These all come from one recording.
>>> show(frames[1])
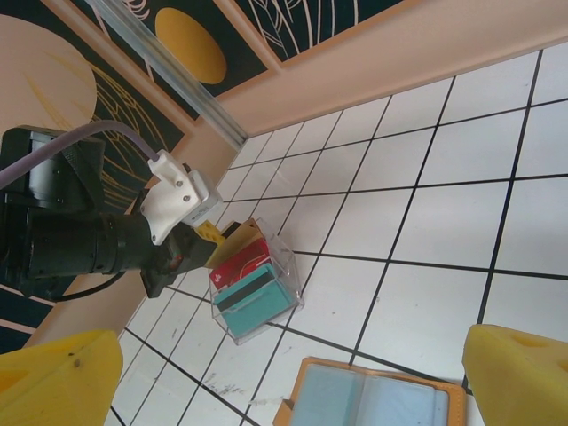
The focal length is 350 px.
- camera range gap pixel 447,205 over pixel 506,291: 8.7 cm
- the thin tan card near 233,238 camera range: 46.0 cm
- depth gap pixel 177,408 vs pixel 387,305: 10.2 cm
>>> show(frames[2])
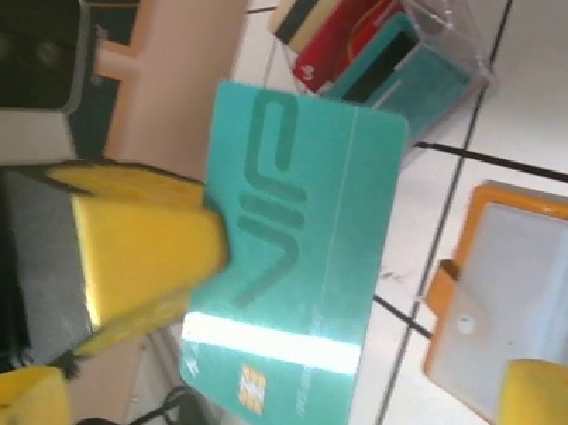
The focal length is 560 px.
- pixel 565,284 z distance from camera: 23.0 cm
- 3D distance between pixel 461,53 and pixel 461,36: 1.5 cm
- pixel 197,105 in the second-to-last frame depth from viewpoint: 84.6 cm
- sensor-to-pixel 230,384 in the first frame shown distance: 40.7 cm
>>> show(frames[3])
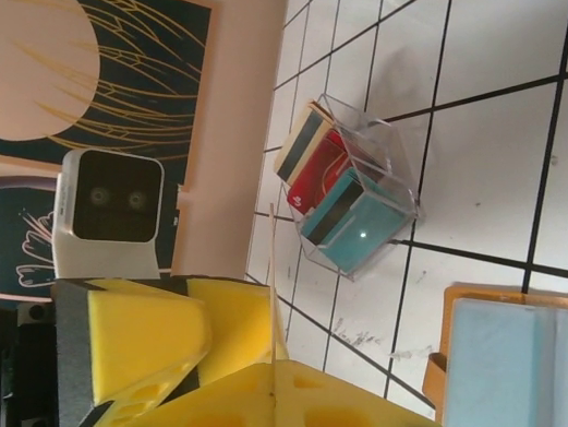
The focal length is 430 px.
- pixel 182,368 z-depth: 12.6 cm
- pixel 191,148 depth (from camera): 73.7 cm
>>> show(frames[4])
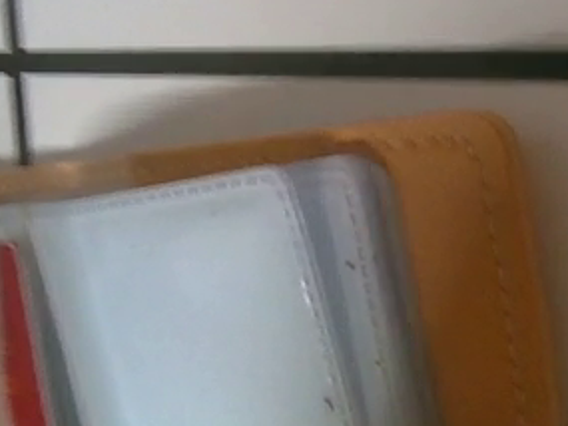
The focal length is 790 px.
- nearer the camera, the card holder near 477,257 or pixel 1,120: The card holder near 477,257
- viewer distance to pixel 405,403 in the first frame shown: 26.4 cm
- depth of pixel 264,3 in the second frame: 59.9 cm
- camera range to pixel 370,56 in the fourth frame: 10.0 cm
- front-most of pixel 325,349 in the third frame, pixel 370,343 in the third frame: Pixel 370,343 in the third frame
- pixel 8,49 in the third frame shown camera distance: 64.2 cm
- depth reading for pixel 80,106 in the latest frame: 13.3 cm
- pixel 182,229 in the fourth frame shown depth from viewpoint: 10.5 cm
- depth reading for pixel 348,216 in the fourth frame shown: 9.0 cm
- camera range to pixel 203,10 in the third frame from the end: 68.9 cm
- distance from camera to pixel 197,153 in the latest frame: 11.8 cm
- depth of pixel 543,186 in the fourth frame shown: 9.0 cm
